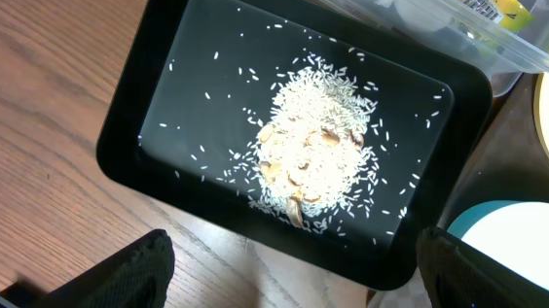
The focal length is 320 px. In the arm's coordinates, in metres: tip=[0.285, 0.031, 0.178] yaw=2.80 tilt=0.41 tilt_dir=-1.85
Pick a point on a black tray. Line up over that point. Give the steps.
Black tray: pixel (146, 149)
Spot straight below the gripper: (296, 164)
Offset right in the image ≈ -0.138 m
Offset up in the image ≈ 0.009 m
Image right, in the arm's axes = (cos(yaw), sin(yaw)) = (cos(2.80), sin(2.80)) = (-0.942, 0.335)
Image up, in the arm's axes = (-sin(yaw), cos(yaw)) = (-0.335, -0.942)
Move = offset right × image right + offset up × image up = -0.138 × (-0.942, 0.335) + 0.009 × (-0.335, -0.942) = (0.127, -0.055) m
Target = tip + move = (0.285, 0.031) + (0.127, -0.055) = (0.412, -0.024) m
Distance to move = √(0.127² + (-0.055)²) = 0.138 m
Already lined up (within 0.02 m)? 0.138 ≥ 0.02, so no
